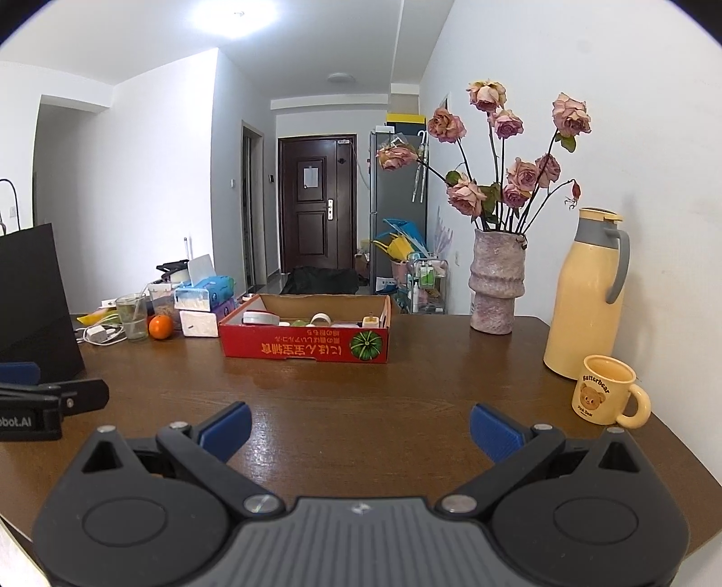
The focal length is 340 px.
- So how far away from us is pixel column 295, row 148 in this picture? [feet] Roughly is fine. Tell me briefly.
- About 15 ft from the camera.
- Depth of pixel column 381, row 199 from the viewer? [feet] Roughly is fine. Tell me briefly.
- 10 ft from the camera.
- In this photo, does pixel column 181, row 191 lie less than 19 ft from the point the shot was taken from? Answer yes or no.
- yes
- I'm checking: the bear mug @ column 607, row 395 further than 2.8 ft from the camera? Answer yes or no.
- no
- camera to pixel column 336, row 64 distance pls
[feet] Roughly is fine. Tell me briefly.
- Depth: 10 ft.
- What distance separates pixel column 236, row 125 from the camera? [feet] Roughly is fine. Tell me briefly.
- Close to 10 ft.
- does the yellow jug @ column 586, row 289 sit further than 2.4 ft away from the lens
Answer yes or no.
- no
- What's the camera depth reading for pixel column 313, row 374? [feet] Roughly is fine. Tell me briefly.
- Depth: 2 ft.
